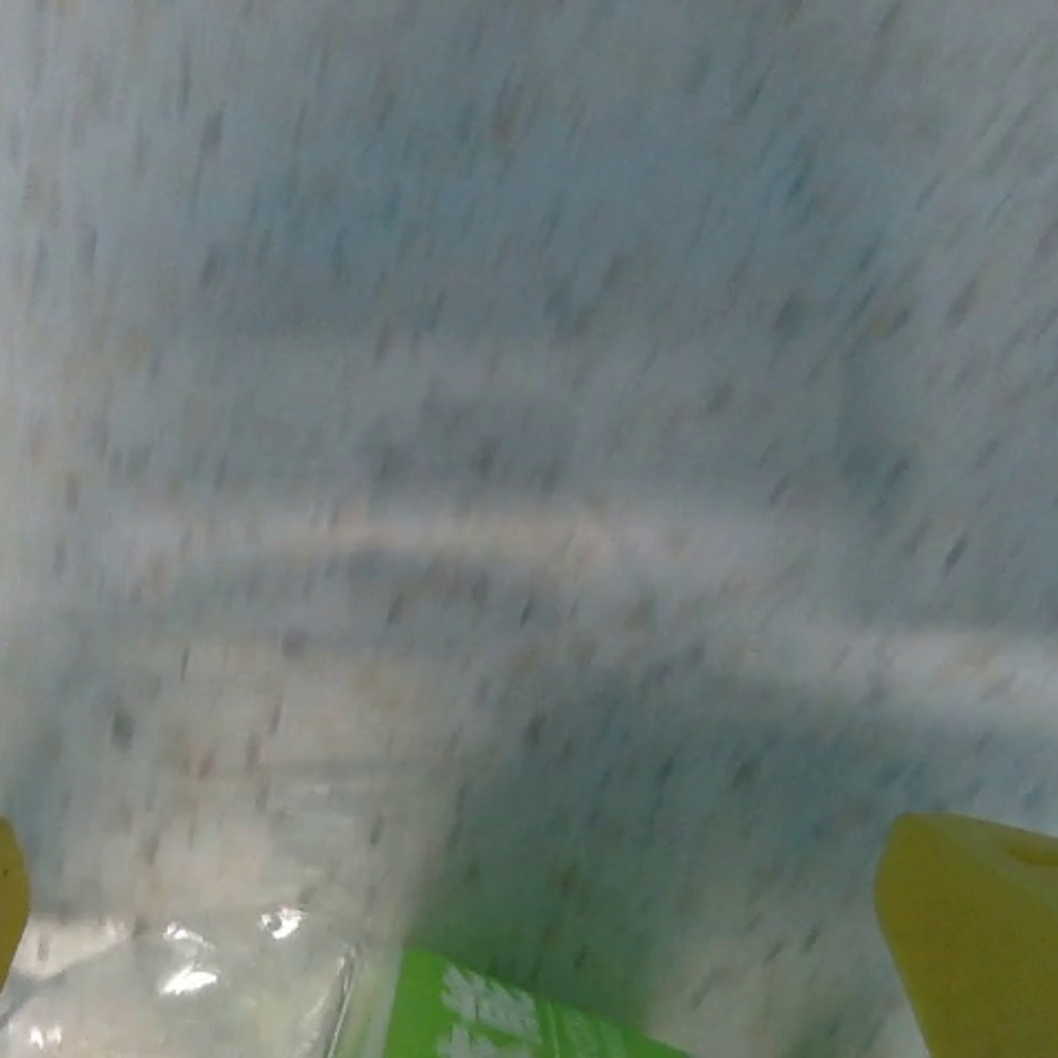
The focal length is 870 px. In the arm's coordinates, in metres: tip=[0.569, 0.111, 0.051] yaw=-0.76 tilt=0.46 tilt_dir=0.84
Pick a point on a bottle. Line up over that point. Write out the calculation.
Bottle: pixel (510, 1021)
Going straight down, the gripper lands at: (450, 778)
Gap right in the image ≈ 0.008 m
Gap up in the image ≈ -0.027 m
Image right, in the arm's axes = (cos(yaw), sin(yaw)) = (cos(-0.76), sin(-0.76)) = (0.725, -0.689)
Image up, in the arm's axes = (-sin(yaw), cos(yaw)) = (0.689, 0.725)
Move = gap right × image right + gap up × image up = 0.008 × (0.725, -0.689) + (-0.027) × (0.689, 0.725) = (-0.013, -0.025) m
Goal = tip + move = (0.569, 0.111) + (-0.013, -0.025) = (0.556, 0.086) m
Distance to move = √((-0.013)² + (-0.025)²) = 0.028 m
Already lined up (within 0.02 m)? 0.028 ≥ 0.02, so no
